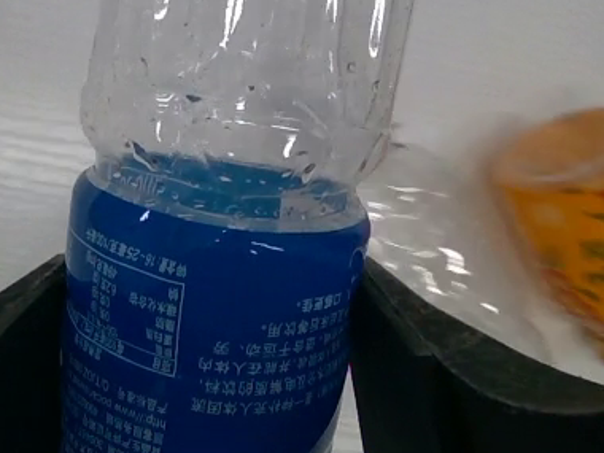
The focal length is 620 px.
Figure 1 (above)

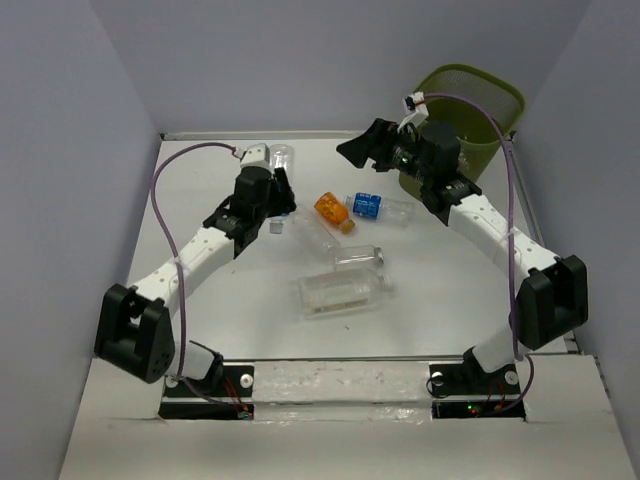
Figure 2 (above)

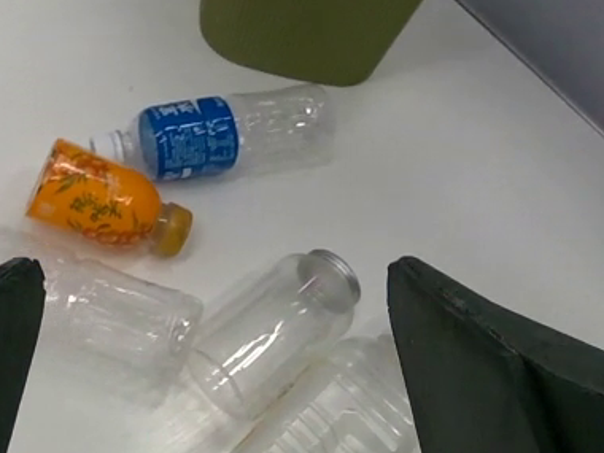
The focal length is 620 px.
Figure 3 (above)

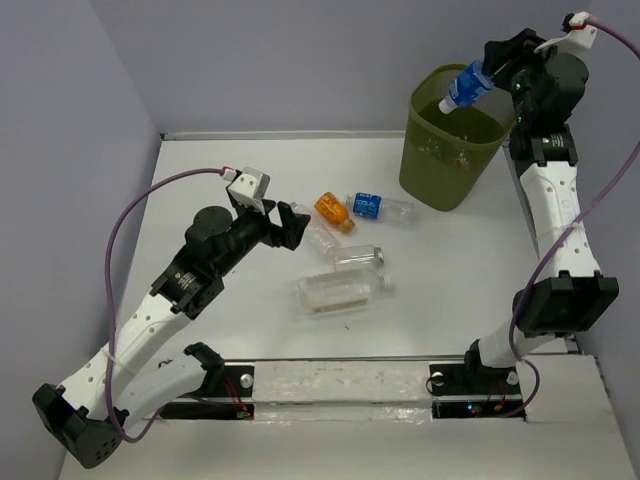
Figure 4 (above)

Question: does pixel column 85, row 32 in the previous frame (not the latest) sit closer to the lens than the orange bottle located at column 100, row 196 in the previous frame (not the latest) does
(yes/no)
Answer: No.

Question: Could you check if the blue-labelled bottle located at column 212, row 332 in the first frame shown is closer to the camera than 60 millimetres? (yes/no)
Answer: No.

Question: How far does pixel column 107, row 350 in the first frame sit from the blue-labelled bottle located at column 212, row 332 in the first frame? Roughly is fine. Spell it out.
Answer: Twenty millimetres.

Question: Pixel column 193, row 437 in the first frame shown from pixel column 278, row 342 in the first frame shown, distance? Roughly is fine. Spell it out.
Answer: Twenty-two millimetres.

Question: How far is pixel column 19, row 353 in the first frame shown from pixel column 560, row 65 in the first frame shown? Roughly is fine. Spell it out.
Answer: Three hundred two millimetres.

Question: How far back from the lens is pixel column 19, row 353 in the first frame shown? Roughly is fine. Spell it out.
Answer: Ninety-eight millimetres.

